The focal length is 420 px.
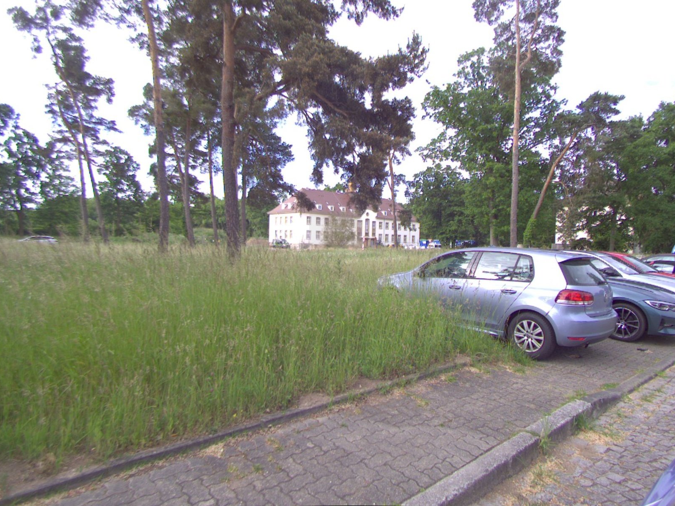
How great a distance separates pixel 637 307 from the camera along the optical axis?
6.81 metres

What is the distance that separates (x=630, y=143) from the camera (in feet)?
183

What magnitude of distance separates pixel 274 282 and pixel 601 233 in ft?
249

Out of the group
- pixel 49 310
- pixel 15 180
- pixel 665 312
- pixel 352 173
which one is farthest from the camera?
pixel 15 180

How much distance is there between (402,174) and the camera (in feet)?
210

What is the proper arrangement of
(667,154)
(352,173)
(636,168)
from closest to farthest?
(352,173), (667,154), (636,168)

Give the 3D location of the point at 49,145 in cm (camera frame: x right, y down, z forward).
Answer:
(-2981, -1073, 4457)

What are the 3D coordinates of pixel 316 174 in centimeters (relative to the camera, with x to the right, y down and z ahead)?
(-69, -256, 1417)

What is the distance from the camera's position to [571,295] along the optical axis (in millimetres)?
5352

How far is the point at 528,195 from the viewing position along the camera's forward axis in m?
51.2

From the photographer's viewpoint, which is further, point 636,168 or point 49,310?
point 636,168

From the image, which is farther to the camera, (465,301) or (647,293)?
(647,293)

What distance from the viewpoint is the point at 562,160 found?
50.8 metres

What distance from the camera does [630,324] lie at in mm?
6949

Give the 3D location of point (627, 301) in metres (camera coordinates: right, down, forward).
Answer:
(4.94, 0.80, 6.95)

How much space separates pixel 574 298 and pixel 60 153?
2158 inches

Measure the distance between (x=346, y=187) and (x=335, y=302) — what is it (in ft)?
24.6

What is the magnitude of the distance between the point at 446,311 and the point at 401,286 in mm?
936

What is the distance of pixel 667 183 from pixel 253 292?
267 ft

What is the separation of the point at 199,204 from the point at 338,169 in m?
44.6

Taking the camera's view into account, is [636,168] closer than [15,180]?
Yes

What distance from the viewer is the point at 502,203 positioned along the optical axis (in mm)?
52116

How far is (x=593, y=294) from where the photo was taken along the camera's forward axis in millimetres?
5439
